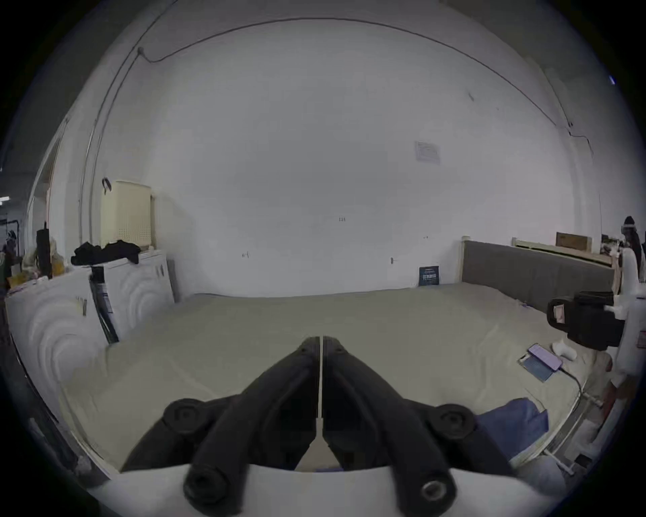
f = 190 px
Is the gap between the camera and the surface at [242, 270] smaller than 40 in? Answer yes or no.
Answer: no
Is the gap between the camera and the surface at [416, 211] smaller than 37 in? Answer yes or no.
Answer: no
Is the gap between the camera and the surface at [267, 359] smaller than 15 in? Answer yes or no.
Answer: no
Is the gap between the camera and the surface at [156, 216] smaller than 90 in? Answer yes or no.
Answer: yes
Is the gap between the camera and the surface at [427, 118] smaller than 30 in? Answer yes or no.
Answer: no
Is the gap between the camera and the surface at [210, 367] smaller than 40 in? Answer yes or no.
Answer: yes
